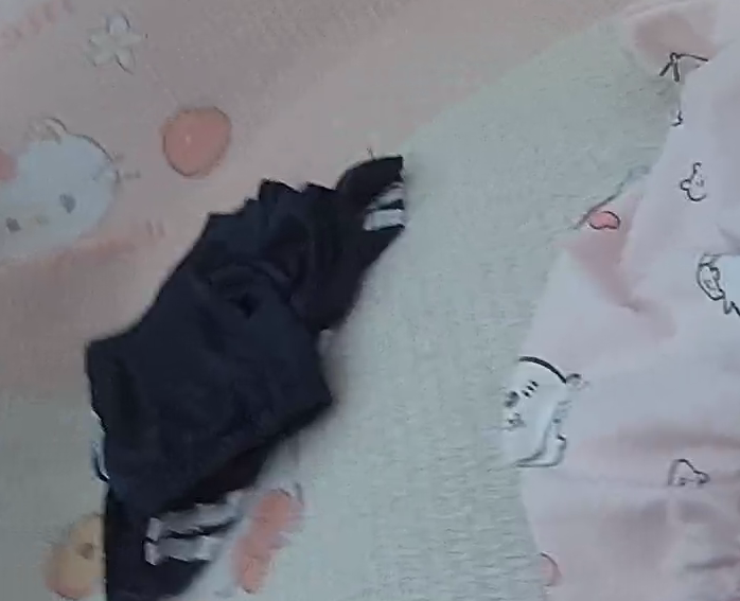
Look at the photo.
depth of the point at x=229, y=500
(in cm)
Its depth is about 29.6 cm.
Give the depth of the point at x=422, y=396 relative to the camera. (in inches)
Estimated at 10.0 in.
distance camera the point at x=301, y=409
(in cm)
Estimated at 27.9 cm.
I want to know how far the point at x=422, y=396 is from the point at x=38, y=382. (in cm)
~35.8 cm
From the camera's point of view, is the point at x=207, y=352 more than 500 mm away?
Nope.
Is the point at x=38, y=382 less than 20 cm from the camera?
Nope.
